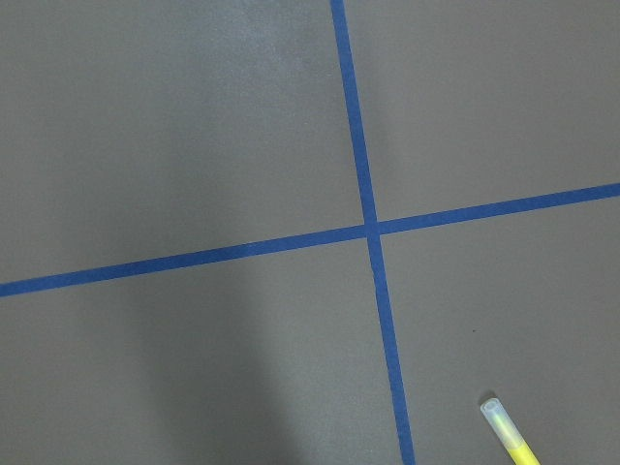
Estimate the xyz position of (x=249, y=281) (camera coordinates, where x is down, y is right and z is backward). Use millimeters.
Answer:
(39, -47, -344)

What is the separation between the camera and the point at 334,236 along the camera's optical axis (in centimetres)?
34.5

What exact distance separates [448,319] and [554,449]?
13.4cm

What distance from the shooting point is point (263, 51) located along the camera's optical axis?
34.2 centimetres

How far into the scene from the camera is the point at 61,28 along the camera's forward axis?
33.8 cm

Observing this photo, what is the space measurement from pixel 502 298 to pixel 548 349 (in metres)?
0.054

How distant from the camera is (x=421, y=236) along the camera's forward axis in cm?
34.6

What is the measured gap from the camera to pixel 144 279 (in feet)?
1.124

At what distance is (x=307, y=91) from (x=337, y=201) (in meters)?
0.088

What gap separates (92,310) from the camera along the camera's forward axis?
1.121 ft

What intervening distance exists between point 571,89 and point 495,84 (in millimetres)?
60

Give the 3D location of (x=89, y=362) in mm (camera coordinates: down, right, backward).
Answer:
(101, -169, -342)

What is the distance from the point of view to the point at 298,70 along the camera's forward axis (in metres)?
0.343

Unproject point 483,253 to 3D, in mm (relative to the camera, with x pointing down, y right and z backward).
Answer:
(17, 135, -347)

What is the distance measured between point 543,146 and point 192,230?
0.918 feet

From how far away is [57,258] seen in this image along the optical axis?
1.117ft

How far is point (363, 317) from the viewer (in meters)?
0.346

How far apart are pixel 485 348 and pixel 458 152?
0.505 ft
